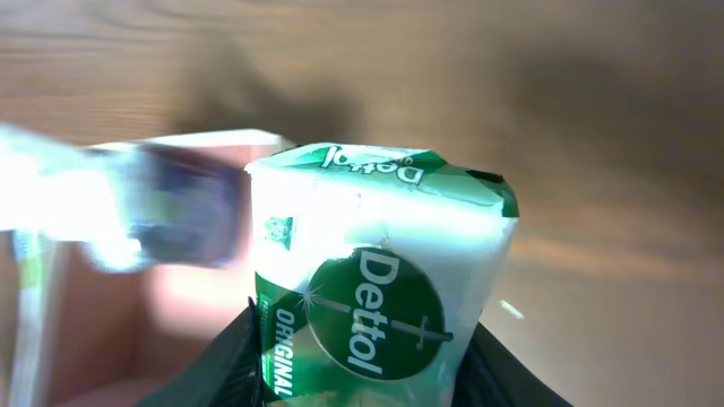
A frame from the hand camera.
- estimated depth of pixel (63, 161): 23.5 centimetres
- pixel (160, 40) distance from lens: 38.0 centimetres
- depth to pixel (629, 75): 23.0 centimetres
- viewer distance to pixel (552, 95): 24.4 centimetres
- farther from viewpoint pixel (46, 119) vs pixel (308, 242): pixel (46, 119)
- pixel (365, 363) distance from viewpoint: 7.0 centimetres
